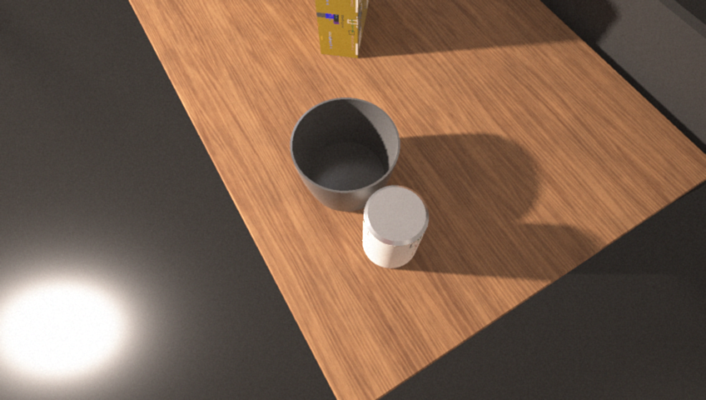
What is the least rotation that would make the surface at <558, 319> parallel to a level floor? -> 0 degrees
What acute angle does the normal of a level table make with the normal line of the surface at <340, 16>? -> 90 degrees
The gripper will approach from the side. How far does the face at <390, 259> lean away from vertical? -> 0 degrees
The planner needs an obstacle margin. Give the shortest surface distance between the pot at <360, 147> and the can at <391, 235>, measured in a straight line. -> 1.2 cm
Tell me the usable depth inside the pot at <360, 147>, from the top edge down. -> 9.0 cm
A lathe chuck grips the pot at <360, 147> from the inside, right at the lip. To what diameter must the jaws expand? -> 13.4 cm
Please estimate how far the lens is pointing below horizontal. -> 67 degrees
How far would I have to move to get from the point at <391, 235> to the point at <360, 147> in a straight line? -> 20.7 cm
